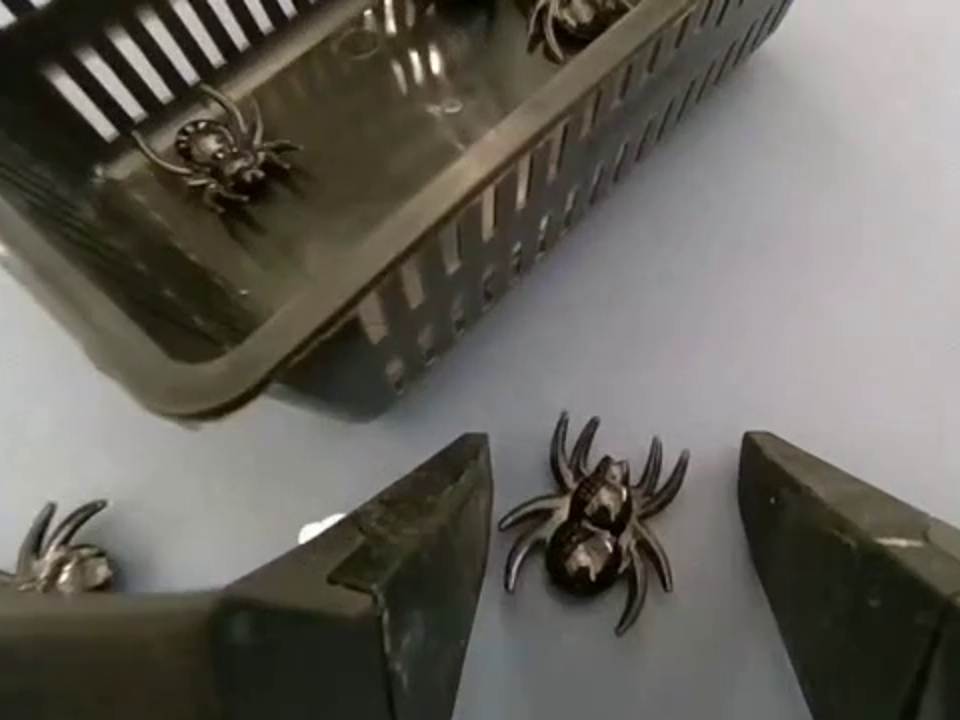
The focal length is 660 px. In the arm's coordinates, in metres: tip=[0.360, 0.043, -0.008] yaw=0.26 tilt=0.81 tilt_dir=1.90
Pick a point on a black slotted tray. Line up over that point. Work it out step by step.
Black slotted tray: at (303, 239)
Going straight down, the gripper lands at: (619, 469)
Gap right in the picture: about -0.061 m
Gap up in the picture: about 0.047 m
Picture right, in the arm's axes = (cos(yaw), sin(yaw)) = (cos(0.26), sin(0.26)) = (0.966, 0.257)
Picture up, in the arm's axes = (-sin(yaw), cos(yaw)) = (-0.257, 0.966)
Move = gap right * picture right + gap up * picture up = -0.061 * (0.966, 0.257) + 0.047 * (-0.257, 0.966) = (-0.071, 0.030) m
New position = tip + move = (0.360, 0.043) + (-0.071, 0.030) = (0.289, 0.073) m
Length of the move = sqrt((-0.071)^2 + 0.030^2) = 0.077 m
Already lined up (within 0.02 m)? 0.077 >= 0.02, so no
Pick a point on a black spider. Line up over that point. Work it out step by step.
Black spider: at (589, 525)
Going straight down, the gripper lands at: (619, 469)
Gap right in the picture: about -0.005 m
Gap up in the picture: about -0.009 m
Picture right, in the arm's axes = (cos(yaw), sin(yaw)) = (cos(0.26), sin(0.26)) = (0.966, 0.257)
Picture up, in the arm's axes = (-sin(yaw), cos(yaw)) = (-0.257, 0.966)
Move = gap right * picture right + gap up * picture up = -0.005 * (0.966, 0.257) + (-0.009) * (-0.257, 0.966) = (-0.003, -0.010) m
New position = tip + move = (0.360, 0.043) + (-0.003, -0.010) = (0.357, 0.033) m
Length of the move = sqrt((-0.003)^2 + (-0.010)^2) = 0.010 m
Already lined up (within 0.02 m)? 0.010 < 0.02, so yes
